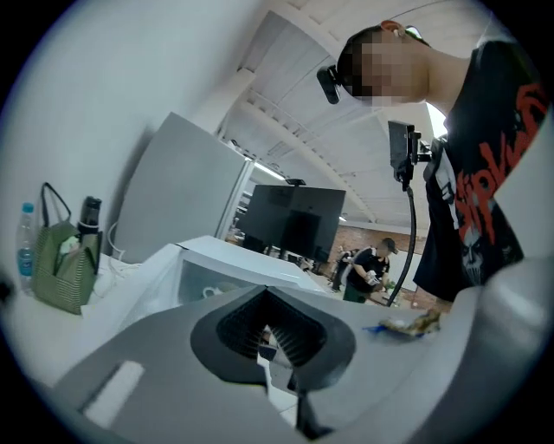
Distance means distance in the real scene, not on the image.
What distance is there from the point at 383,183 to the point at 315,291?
3309mm

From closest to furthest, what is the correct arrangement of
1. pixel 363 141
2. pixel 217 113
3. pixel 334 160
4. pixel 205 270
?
pixel 205 270 → pixel 217 113 → pixel 363 141 → pixel 334 160

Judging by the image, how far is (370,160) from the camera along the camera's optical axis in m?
2.08

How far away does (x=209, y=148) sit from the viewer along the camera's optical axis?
0.58 meters

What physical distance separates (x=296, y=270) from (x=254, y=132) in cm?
299.3

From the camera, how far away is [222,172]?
0.66 meters

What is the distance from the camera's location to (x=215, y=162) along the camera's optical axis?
619 millimetres

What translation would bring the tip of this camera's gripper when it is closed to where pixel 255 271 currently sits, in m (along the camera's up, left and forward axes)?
(-0.089, 0.073, 0.233)

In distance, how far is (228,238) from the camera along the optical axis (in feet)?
7.57

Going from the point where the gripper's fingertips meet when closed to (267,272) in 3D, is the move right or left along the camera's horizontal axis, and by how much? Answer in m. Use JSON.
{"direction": "left", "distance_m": 0.042}

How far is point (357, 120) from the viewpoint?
121.3 cm

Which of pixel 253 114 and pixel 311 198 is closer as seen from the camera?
pixel 311 198

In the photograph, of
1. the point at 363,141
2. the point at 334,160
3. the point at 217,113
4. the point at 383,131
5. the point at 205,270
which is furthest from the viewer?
the point at 334,160

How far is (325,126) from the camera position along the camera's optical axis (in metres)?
1.77

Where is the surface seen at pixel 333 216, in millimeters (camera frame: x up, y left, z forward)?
(38, -508, 1167)

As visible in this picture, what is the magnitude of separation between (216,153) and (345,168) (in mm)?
2863

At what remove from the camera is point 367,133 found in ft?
5.07

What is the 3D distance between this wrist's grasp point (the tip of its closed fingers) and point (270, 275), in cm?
27.2

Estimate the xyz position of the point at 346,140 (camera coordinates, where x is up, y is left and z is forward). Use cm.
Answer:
(137.5, -116.1, 190.1)

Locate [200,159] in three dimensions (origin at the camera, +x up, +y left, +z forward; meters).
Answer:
(0.306, 0.400, 0.566)

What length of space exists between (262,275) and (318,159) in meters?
2.86

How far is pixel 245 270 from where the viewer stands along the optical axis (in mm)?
334

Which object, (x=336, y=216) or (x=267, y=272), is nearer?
(x=267, y=272)

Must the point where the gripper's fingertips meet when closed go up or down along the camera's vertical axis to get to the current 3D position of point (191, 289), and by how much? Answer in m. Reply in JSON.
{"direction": "down", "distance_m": 0.169}

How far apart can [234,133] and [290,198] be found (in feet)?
8.37

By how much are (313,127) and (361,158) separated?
42.65 inches

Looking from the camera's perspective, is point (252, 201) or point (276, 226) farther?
point (252, 201)
